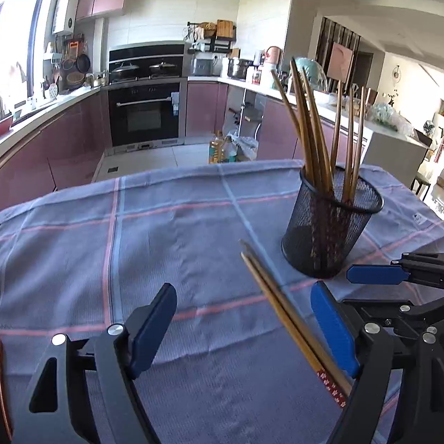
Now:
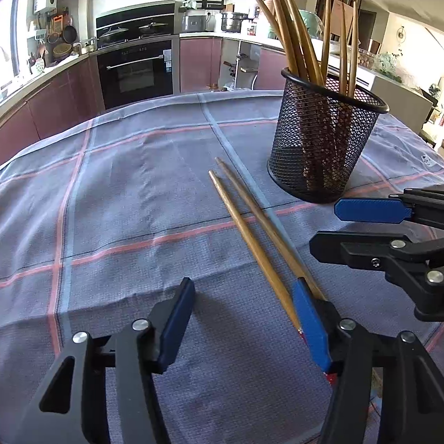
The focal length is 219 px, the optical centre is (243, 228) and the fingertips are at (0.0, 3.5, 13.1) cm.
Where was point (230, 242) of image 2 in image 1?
[257, 314]
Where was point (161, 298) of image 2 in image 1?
[207, 357]
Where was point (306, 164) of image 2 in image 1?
[314, 249]
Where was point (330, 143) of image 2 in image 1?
[334, 231]
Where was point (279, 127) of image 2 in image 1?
[294, 215]
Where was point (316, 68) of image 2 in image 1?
[327, 166]
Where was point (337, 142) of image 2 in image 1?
[340, 230]
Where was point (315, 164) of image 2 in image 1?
[321, 250]
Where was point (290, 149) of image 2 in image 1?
[301, 231]
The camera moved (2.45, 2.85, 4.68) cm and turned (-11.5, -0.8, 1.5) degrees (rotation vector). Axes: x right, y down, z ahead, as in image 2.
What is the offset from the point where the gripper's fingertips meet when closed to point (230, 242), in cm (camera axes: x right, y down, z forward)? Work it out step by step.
In image 1: (257, 314)
Lens distortion: small
Corrected for the turn = (257, 314) rotated by (11.5, 0.8, -1.5) degrees = (261, 266)
Shift in x = 261 - 230 = 31 px
Pixels from centre = 261 - 243 = 18 px
Depth = (focal length × move right - pixels from centre × move ahead) / shift = (219 × 2.45 - 18 × 4.68) / 31 = (536.55 - 84.24) / 31 = 452.31 / 31 = 14.6 cm
Right of the camera = (x - centre x) × depth / focal length = (230 - 243) × 14.6 / 219 = -0.9 cm
Down from the camera = (y - centre y) × depth / focal length = (242 - 228) × 14.6 / 219 = 0.9 cm
From the fingertips = (right, down, depth) - fingertips = (-0.9, 0.9, 14.6) - (0.0, 3.5, 13.1) = (-0.9, -2.6, 1.5) cm
Between the fingers? no
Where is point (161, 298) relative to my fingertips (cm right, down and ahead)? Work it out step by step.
In image 1: (207, 357)
Lens distortion: noticeable, but triangulation still works here
Corrected for the turn = (207, 357) rotated by (11.5, 0.8, -1.5) degrees = (216, 304)
Shift in x = 216 - 161 = 55 px
Pixels from centre = 216 - 243 = -27 px
Depth = (focal length × move right - pixels from centre × move ahead) / shift = (219 × 2.45 - (-27) × 4.68) / 55 = (536.55 - (-126.36)) / 55 = 662.91 / 55 = 12.1 cm
Right of the camera ≈ -4.9 cm
Down from the camera ≈ 4.3 cm
From the fingertips = (right, down, depth) - fingertips = (-4.9, 4.3, 12.1) - (0.0, 3.5, 13.1) = (-4.9, 0.8, -1.0) cm
Between the fingers? maybe
